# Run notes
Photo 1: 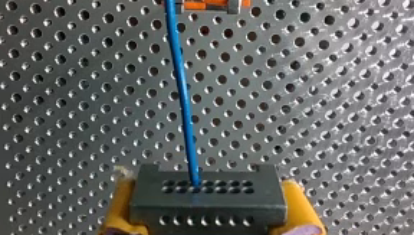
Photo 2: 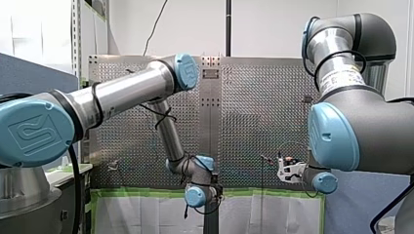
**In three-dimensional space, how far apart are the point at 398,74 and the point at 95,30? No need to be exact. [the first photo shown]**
26 centimetres

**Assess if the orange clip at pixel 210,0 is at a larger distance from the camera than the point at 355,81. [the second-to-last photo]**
No

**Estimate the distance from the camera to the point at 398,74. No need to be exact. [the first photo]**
37 centimetres

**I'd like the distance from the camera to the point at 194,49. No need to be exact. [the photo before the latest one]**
37 centimetres

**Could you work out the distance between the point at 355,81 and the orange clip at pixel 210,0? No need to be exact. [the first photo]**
22 centimetres

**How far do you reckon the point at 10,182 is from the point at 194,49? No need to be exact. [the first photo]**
23 centimetres

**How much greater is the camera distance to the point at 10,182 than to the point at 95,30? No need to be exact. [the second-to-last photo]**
6 centimetres

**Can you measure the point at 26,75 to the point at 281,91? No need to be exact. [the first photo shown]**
22 centimetres

